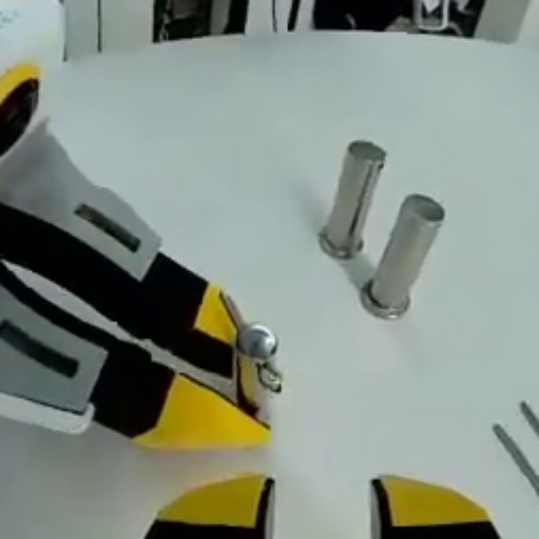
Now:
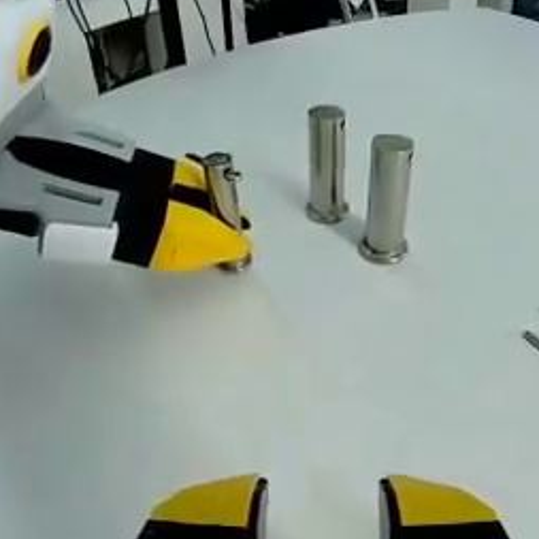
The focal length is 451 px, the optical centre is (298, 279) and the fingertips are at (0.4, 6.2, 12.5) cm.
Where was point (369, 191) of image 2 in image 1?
[388, 244]
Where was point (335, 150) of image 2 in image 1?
[365, 191]
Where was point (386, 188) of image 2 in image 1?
[406, 251]
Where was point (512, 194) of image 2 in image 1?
[527, 273]
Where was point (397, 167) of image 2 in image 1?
[422, 235]
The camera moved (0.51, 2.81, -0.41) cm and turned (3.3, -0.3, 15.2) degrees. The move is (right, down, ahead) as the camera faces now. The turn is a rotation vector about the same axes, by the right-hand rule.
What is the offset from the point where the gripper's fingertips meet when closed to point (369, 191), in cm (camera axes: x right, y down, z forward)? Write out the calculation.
Match in image 1: (388, 244)
Lens distortion: small
Corrected for the turn = (388, 244) rotated by (-3.3, 0.3, -15.2) degrees = (381, 247)
Disparity in y = 247 - 191 = 56 px
Pixels from centre = 247 - 279 = -32 px
Depth = (focal length · move down - pixels from centre · move ahead) / disparity = (451 · 2.81 - (-32) · (-0.41)) / 56 = (1267.31 - 13.12) / 56 = 1254.19 / 56 = 22.4 cm
Right of the camera = (x - centre x) · depth / focal length = (369 - 298) · 22.4 / 451 = 3.5 cm
Down from the camera = (y - centre y) · depth / focal length = (191 - 279) · 22.4 / 451 = -4.4 cm
From the fingertips = (right, down, depth) - fingertips = (3.5, -4.4, 22.4) - (0.4, 6.2, 12.5) = (3.1, -10.6, 9.9) cm
If I closed now, would that point be between the fingertips? no
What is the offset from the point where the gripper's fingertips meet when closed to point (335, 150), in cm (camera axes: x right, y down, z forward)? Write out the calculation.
Match in image 1: (365, 191)
Lens distortion: small
Corrected for the turn = (365, 191) rotated by (-3.3, 0.3, -15.2) degrees = (345, 203)
Disparity in y = 203 - 150 = 53 px
Pixels from centre = 203 - 279 = -76 px
Depth = (focal length · move down - pixels from centre · move ahead) / disparity = (451 · 2.81 - (-76) · (-0.41)) / 53 = (1267.31 - 31.16) / 53 = 1236.15 / 53 = 23.3 cm
Right of the camera ≈ 2.0 cm
Down from the camera ≈ -6.9 cm
From the fingertips = (right, down, depth) - fingertips = (2.0, -6.9, 23.3) - (0.4, 6.2, 12.5) = (1.6, -13.1, 10.8) cm
If I closed now, would that point be between the fingertips? no
